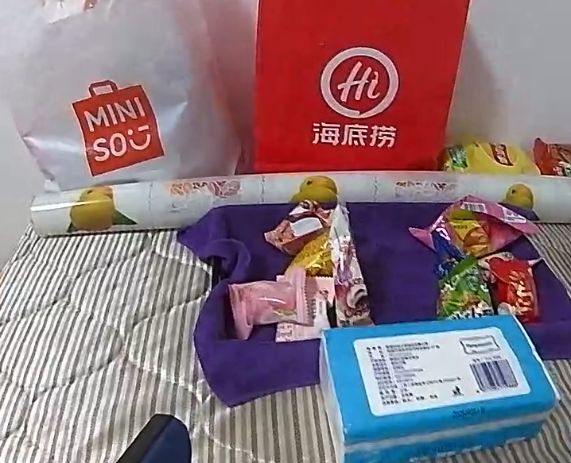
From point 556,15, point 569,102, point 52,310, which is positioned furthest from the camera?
point 569,102

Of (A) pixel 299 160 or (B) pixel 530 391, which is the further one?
(A) pixel 299 160

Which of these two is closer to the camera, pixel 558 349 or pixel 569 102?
pixel 558 349

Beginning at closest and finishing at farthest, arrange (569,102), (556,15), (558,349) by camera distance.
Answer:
(558,349), (556,15), (569,102)

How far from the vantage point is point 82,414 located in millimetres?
342

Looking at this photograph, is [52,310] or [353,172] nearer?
[52,310]

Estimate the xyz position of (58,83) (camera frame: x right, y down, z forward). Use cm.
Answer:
(-24.7, -15.9, 46.6)

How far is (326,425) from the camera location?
338 millimetres

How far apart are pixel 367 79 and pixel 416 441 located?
37.9 centimetres

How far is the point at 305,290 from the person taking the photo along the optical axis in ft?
1.364

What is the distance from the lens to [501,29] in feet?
1.926

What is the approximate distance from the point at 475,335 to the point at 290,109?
1.064 ft

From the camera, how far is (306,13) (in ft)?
1.547

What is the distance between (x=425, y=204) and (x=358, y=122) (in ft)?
0.397

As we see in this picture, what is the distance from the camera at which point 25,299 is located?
0.450 m

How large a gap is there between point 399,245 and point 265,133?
0.198m

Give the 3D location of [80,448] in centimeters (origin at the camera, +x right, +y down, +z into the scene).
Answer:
(-16.0, 15.3, 31.7)

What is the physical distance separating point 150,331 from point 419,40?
39.8cm

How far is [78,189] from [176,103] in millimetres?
151

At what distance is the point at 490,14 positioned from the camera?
1.885ft

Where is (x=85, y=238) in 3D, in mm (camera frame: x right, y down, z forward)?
(-232, 4, 533)

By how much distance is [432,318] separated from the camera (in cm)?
42.8

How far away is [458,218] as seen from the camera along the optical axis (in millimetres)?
458
